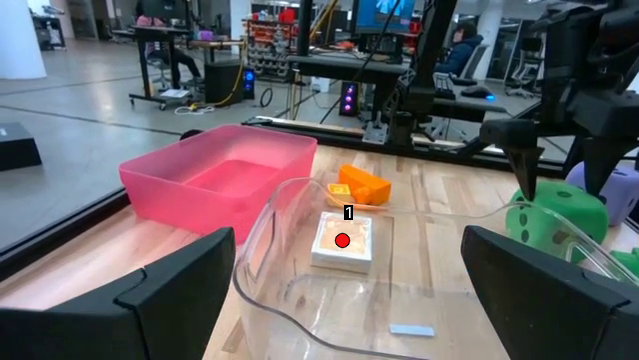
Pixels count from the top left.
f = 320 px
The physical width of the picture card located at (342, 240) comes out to 0.065m.
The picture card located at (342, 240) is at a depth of 0.372m.
